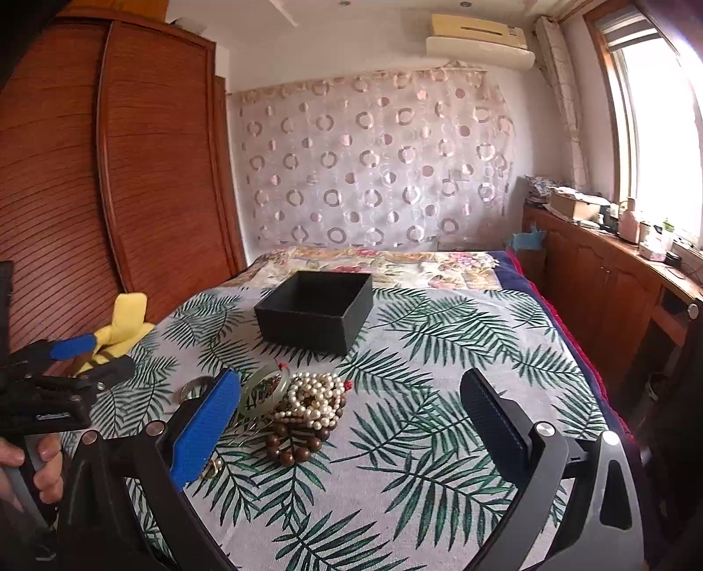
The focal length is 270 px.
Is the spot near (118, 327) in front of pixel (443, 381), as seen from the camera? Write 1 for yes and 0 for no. 0
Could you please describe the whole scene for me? This is a bedroom with a bed covered in leaf-patterned fabric, on which there are a dark box and a pile of beads and jewellery. A reddish-brown wooden wardrobe stands on the left, and a long wooden cabinet runs beneath a bright window on the right. A patterned curtain with ring shapes hangs at the back, and parts of grippers are visible in the foreground.
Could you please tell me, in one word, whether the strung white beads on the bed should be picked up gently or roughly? Gently
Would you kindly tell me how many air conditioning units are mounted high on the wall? There is one air conditioning unit on the wall.
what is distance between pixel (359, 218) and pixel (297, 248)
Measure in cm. approximately 78.5 centimeters
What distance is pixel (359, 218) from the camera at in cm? approximately 218.5 centimeters
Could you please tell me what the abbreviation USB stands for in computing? Universal Serial Bus
